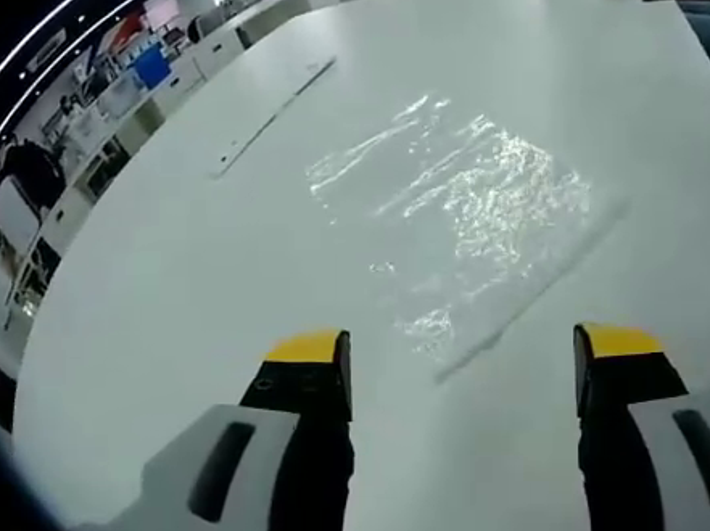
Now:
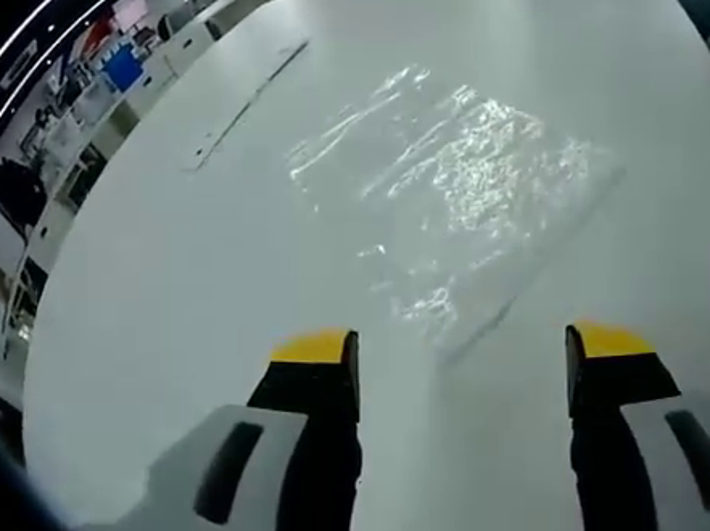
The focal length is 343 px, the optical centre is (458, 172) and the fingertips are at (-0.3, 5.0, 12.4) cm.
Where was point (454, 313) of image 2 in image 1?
[451, 333]
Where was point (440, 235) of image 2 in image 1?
[446, 259]
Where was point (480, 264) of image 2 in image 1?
[482, 288]
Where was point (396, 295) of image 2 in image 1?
[400, 312]
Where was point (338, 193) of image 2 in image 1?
[354, 211]
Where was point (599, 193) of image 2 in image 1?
[604, 226]
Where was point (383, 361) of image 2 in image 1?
[382, 371]
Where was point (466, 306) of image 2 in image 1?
[464, 326]
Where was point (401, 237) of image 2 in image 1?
[409, 257]
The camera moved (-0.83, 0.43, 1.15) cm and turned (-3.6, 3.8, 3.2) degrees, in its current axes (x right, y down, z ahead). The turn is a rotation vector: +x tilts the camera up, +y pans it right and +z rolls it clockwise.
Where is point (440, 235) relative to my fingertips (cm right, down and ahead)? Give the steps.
In image 1: (446, 259)
Lens distortion: small
Corrected for the turn = (446, 259) rotated by (3.6, -3.8, -3.2) degrees = (428, 238)
Disparity in x = 428 − 440 = -12 px
Pixels from centre = 428 − 458 = -30 px
Depth = (focal length × move right − pixels from centre × move ahead) / disparity = (343 × (-0.83) − (-30) × 1.15) / (-12) = (-284.69 − (-34.5)) / (-12) = -250.19 / (-12) = 20.8 cm
Right of the camera = (x − centre x) × depth / focal length = (440 − 458) × 20.8 / 343 = -1.1 cm
Down from the camera = (y − centre y) × depth / focal length = (235 − 172) × 20.8 / 343 = 3.8 cm
From the fingertips = (right, down, depth) − fingertips = (-1.1, 3.8, 20.8) − (-0.3, 5.0, 12.4) = (-0.8, -1.2, 8.4) cm
Is that point where the fingertips would close? no
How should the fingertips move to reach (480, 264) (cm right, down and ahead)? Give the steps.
In image 1: (482, 288)
Lens distortion: small
Corrected for the turn = (482, 288) rotated by (3.6, -3.8, -3.2) degrees = (465, 263)
Disparity in x = 465 − 480 = -15 px
Pixels from centre = 465 − 458 = 7 px
Depth = (focal length × move right − pixels from centre × move ahead) / disparity = (343 × (-0.83) − 7 × 1.15) / (-15) = (-284.69 − 8.05) / (-15) = -292.74 / (-15) = 19.5 cm
Right of the camera ≈ 1.3 cm
Down from the camera ≈ 5.4 cm
From the fingertips = (right, down, depth) − fingertips = (1.3, 5.4, 19.5) − (-0.3, 5.0, 12.4) = (1.6, 0.4, 7.1) cm
Is that point where the fingertips would close? no
